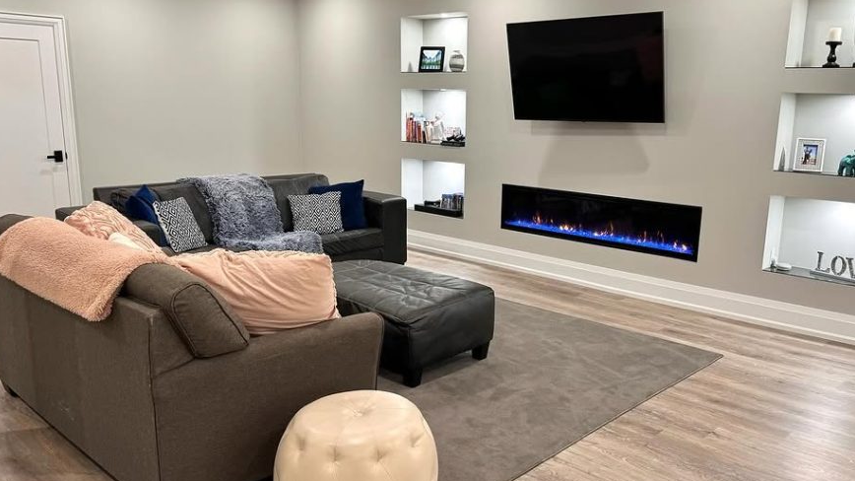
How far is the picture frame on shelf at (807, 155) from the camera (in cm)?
490.2
